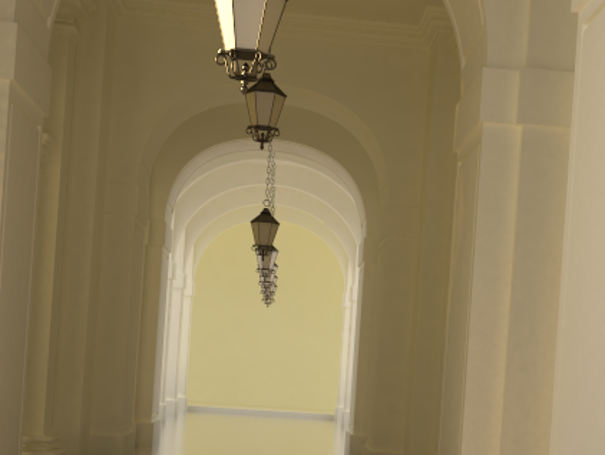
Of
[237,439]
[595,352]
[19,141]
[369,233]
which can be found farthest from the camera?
[237,439]

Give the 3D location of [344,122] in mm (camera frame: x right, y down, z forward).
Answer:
(666, -1581, 19597)

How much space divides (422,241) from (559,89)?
7.96 meters

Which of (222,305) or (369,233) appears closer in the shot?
(369,233)

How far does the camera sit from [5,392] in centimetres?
1014

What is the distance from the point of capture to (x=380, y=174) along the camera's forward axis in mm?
19321

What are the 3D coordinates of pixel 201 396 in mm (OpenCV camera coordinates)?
(-3558, 5983, 44427)

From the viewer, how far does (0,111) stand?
9821 mm

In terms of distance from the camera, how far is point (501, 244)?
980cm

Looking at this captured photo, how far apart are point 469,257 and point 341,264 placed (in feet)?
97.0

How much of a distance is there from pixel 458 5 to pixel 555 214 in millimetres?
2255

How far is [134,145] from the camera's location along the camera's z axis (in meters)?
18.4

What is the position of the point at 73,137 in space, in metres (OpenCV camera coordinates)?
(-3.00, -1.16, 17.23)

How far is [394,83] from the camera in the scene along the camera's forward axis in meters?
18.6

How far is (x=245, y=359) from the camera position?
44616mm

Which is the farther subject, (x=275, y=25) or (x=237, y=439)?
(x=237, y=439)

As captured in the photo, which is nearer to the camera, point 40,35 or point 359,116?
point 40,35

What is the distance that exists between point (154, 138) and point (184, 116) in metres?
0.88

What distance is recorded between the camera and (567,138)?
9.80m

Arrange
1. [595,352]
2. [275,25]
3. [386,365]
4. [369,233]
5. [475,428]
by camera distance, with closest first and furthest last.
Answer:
[595,352] < [275,25] < [475,428] < [386,365] < [369,233]

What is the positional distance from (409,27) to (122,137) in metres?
4.39

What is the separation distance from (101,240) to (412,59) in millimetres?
5175

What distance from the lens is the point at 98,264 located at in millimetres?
17925
